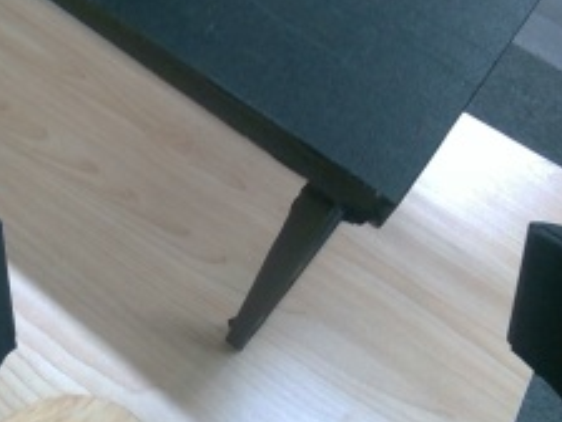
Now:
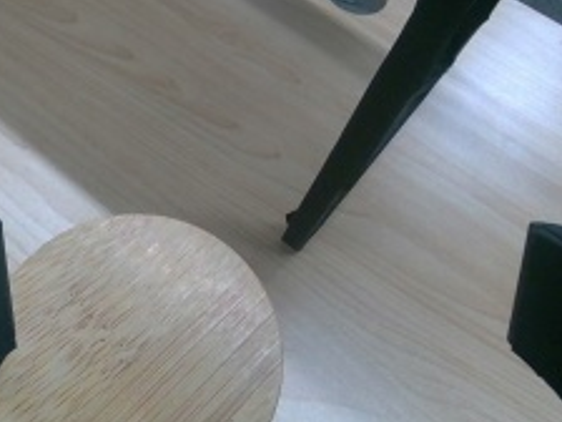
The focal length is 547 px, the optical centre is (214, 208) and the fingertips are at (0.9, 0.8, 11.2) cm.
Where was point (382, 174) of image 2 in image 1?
[318, 273]
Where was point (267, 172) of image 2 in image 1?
[213, 275]
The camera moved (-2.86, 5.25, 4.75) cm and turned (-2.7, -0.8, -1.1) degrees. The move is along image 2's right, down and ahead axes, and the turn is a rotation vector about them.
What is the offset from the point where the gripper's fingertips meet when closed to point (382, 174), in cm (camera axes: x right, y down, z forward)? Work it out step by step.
Same point in image 1: (318, 273)
Lens distortion: small
Without the rotation = (318, 273) rotated by (2.7, 0.8, 1.1) degrees = (324, 249)
Shift in y = 249 − 174 = 75 px
Pixels from centre = 249 − 208 = 41 px
Depth = (focal length × move down − pixels from centre × move ahead) / shift = (547 × 5.25 − 41 × 4.75) / 75 = (2871.75 − 194.75) / 75 = 2677 / 75 = 35.7 cm
Right of the camera = (x − centre x) × depth / focal length = (382 − 214) × 35.7 / 547 = 11.0 cm
Down from the camera = (y − centre y) × depth / focal length = (174 − 208) × 35.7 / 547 = -2.2 cm
From the fingertips = (right, down, depth) − fingertips = (11.0, -2.2, 35.7) − (0.9, 0.8, 11.2) = (10.1, -3.0, 24.5) cm
Would closing now pinch that exact spot? no
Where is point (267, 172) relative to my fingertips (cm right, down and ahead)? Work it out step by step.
Same point in image 1: (213, 275)
Lens distortion: small
Without the rotation = (213, 275) rotated by (2.7, 0.8, 1.1) degrees = (220, 249)
Shift in y = 249 − 172 = 77 px
Pixels from centre = 249 − 208 = 41 px
Depth = (focal length × move down − pixels from centre × move ahead) / shift = (547 × 5.25 − 41 × 4.75) / 77 = (2871.75 − 194.75) / 77 = 2677 / 77 = 34.8 cm
Right of the camera = (x − centre x) × depth / focal length = (267 − 214) × 34.8 / 547 = 3.4 cm
Down from the camera = (y − centre y) × depth / focal length = (172 − 208) × 34.8 / 547 = -2.3 cm
From the fingertips = (right, down, depth) − fingertips = (3.4, -2.3, 34.8) − (0.9, 0.8, 11.2) = (2.5, -3.1, 23.6) cm
Would closing now pinch that exact spot? no
